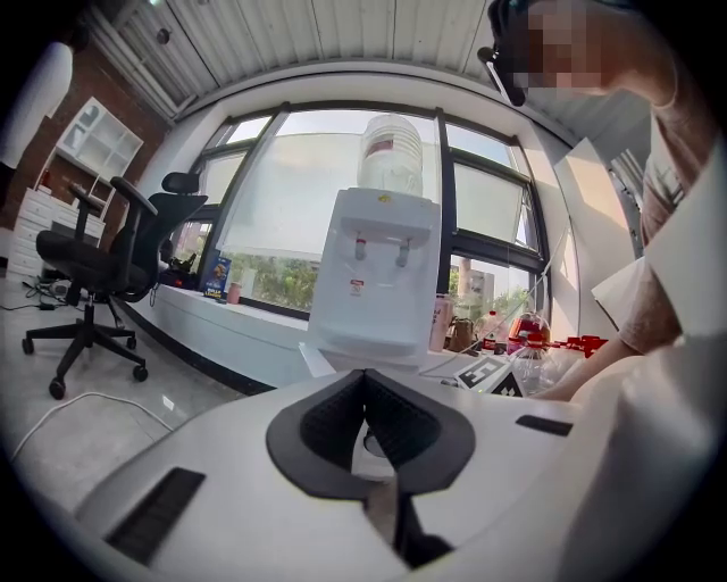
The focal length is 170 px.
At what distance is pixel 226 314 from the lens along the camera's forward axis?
0.697 meters

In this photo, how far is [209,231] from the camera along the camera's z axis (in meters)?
1.055

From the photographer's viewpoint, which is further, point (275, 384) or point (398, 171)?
point (275, 384)

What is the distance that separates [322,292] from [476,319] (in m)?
1.136

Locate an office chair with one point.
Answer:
(98,273)

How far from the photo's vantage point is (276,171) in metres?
1.210

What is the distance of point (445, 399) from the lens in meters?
0.061

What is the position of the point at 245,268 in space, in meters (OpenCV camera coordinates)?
(-0.859, -0.147, 1.137)

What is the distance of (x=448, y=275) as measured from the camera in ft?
3.101

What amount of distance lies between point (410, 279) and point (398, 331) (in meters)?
0.136

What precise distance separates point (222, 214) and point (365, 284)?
4.593 ft

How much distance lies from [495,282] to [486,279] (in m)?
0.098

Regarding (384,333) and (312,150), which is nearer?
(384,333)

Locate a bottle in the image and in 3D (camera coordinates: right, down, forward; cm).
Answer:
(391, 154), at (10.3, -46.4, 50.0)

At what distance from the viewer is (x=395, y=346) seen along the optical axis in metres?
0.373

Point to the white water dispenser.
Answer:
(374, 273)

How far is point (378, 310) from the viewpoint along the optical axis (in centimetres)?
42.3

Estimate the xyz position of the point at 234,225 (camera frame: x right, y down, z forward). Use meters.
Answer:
(-1.031, -0.512, 1.168)

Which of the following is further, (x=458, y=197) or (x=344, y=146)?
(x=344, y=146)

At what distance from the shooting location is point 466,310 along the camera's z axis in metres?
1.078
